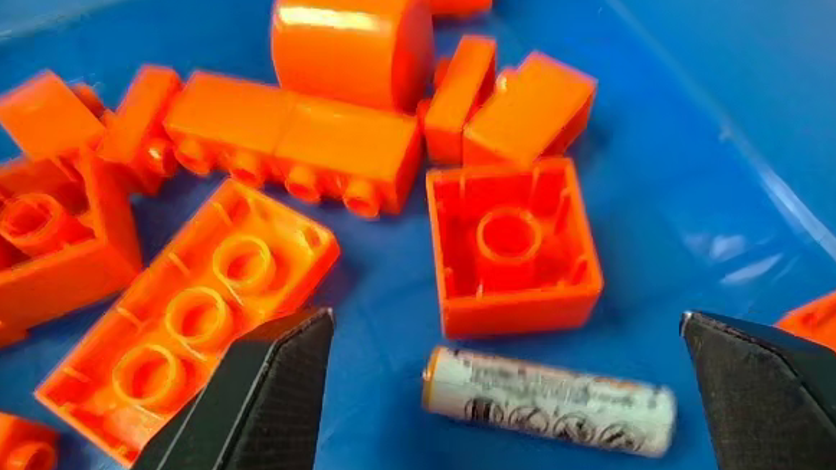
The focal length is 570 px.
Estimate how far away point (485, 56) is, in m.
0.138
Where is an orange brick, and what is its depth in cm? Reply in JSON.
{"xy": [535, 111], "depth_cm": 13.1}
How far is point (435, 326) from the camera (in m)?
0.123
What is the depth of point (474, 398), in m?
0.107
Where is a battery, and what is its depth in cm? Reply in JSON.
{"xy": [485, 390], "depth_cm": 10.7}
